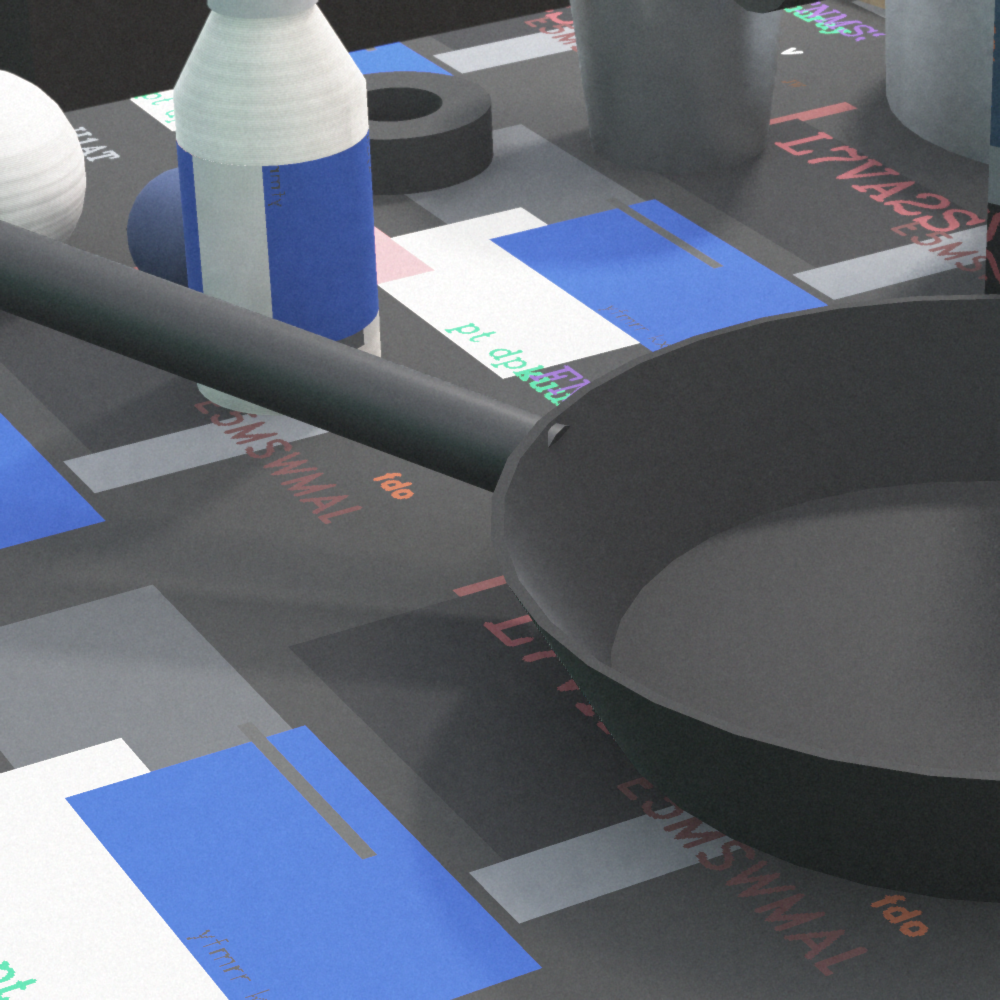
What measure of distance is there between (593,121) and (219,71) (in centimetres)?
22.5

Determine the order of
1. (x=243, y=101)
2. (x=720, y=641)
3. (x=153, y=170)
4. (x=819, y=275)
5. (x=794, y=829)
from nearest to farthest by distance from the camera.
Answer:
(x=794, y=829) < (x=720, y=641) < (x=243, y=101) < (x=819, y=275) < (x=153, y=170)

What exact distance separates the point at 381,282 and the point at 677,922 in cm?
35.1

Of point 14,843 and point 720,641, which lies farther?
point 720,641

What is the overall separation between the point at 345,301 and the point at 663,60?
0.613 ft

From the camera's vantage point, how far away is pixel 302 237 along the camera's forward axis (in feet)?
2.938

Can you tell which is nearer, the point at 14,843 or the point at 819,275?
the point at 14,843

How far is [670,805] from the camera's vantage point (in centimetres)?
73.3

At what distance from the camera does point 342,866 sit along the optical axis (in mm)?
716

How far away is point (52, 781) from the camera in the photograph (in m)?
0.751

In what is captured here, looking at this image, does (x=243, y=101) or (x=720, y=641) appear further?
(x=243, y=101)

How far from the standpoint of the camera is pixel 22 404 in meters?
0.931

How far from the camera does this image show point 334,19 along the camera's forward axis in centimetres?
258.7

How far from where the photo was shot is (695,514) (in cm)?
83.5

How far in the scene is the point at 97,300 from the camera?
33.00 inches

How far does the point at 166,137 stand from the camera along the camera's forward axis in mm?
1115

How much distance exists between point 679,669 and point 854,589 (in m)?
0.058

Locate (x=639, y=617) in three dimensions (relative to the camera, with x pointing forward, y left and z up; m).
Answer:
(0.801, -0.034, -0.028)

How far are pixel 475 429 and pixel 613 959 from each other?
0.170 meters

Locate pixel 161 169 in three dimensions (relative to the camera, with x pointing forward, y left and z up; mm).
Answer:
(1089, 111, 109)

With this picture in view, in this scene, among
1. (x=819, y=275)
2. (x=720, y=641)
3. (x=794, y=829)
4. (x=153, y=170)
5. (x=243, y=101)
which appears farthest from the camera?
(x=153, y=170)

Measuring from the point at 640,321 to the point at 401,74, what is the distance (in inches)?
7.17

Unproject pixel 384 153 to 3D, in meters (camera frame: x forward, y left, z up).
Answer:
(1.056, 0.037, 0.111)
